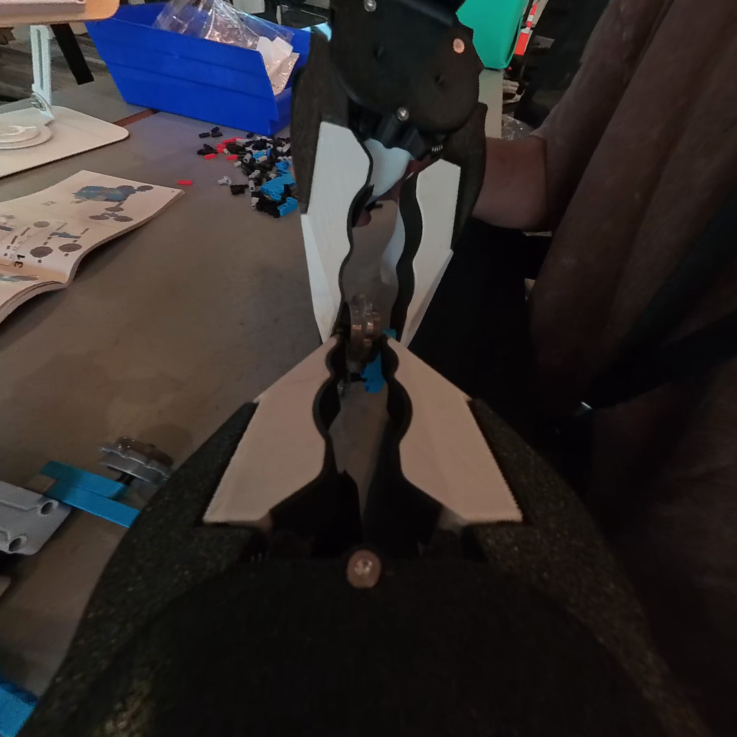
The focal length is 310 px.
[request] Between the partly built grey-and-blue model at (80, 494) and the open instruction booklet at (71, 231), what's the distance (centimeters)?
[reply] ~26.8 cm
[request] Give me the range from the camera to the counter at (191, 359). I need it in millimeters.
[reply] ~238 mm
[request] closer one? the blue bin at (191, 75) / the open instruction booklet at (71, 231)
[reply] The open instruction booklet
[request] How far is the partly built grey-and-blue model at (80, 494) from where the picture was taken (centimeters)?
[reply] ~15.8 cm
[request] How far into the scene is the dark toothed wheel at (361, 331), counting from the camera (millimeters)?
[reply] ~141 mm
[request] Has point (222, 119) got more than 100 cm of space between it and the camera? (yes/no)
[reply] No
